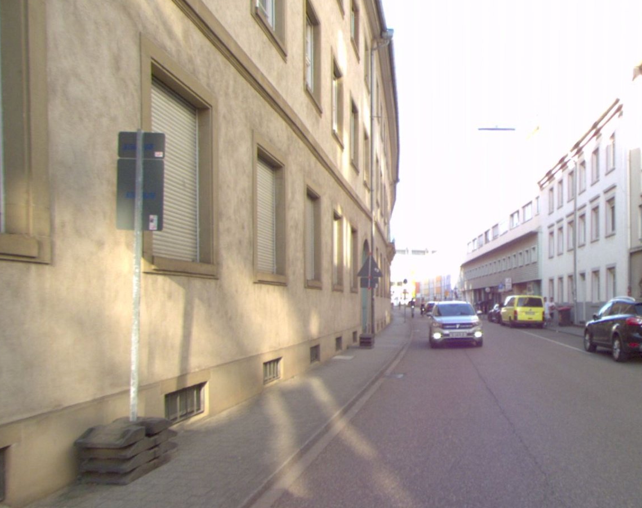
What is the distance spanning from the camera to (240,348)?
26.4 feet

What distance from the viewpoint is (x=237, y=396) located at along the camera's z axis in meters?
7.88

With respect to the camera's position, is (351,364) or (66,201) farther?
(351,364)

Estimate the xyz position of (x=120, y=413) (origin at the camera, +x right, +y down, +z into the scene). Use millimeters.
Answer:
(-1796, 1528, 5388)

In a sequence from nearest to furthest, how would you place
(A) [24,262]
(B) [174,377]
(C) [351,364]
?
(A) [24,262] → (B) [174,377] → (C) [351,364]

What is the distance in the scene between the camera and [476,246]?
2396 inches

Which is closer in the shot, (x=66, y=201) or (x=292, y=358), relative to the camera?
(x=66, y=201)

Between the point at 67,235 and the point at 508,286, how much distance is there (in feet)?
134

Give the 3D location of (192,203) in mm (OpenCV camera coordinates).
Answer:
(-1493, -602, 7271)

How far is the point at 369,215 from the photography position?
68.5 feet

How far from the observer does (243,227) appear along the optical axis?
837 centimetres

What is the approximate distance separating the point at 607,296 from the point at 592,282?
8.08 ft

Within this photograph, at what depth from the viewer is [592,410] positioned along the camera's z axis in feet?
22.0

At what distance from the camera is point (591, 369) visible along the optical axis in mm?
10996

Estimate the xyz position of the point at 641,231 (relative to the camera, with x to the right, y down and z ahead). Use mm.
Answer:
(12270, -1015, 17579)

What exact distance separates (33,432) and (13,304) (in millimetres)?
975

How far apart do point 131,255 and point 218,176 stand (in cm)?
282

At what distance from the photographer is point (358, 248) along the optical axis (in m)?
18.6

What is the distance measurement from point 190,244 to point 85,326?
2.35 m

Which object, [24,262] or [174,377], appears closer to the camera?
[24,262]

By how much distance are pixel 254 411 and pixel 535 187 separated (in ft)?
110

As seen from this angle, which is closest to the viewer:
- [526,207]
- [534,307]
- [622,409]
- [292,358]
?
[622,409]

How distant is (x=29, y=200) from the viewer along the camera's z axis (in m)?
4.57
